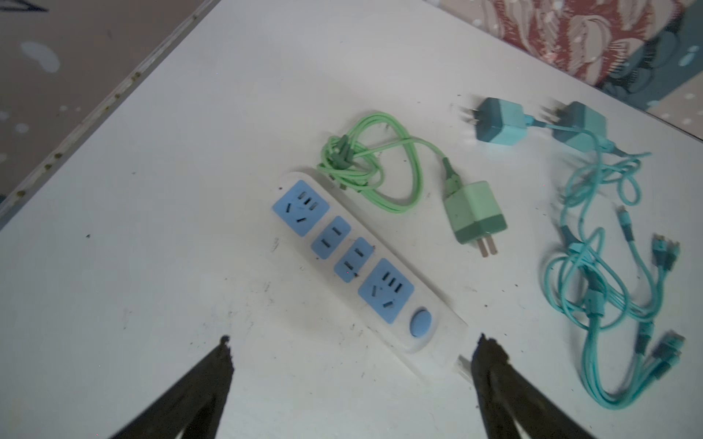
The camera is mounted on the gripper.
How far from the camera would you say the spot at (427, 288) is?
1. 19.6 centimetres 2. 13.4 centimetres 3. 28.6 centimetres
1

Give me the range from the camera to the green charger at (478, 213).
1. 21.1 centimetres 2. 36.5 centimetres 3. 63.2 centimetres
1

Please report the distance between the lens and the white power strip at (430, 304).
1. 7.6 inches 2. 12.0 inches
1

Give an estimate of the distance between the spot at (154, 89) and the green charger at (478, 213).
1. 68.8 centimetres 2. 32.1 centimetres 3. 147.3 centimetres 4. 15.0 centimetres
2

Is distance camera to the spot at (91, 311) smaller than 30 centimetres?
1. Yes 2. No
1

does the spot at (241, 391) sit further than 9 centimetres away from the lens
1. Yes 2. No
1

